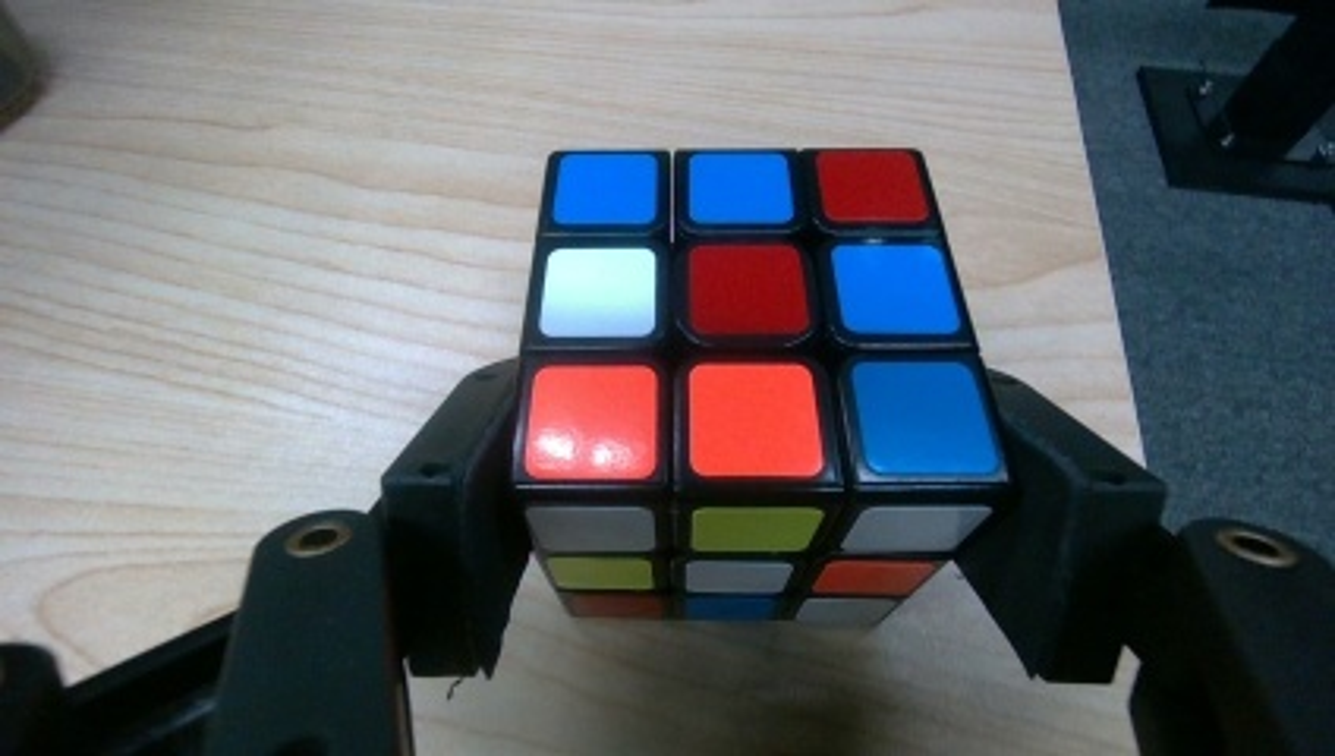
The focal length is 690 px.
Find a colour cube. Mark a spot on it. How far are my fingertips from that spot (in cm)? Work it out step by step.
Where the fingertips would meet: at (720, 430), depth ≈ 11.2 cm
Colour cube: at (763, 461), depth ≈ 7.2 cm
Ahead = object depth - fingertip depth = 7.2 - 11.2 = -4.0 cm
Right of the fingertips ≈ 0.1 cm
Down from the fingertips ≈ 0.0 cm
Distance = sqrt(ahead^2 + right^2 + down^2) = sqrt((-4.0)^2 + 0.1^2 + 0.0^2) = 4.0 cm
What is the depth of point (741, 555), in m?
0.084
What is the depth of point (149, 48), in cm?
21.7
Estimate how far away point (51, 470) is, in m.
0.137
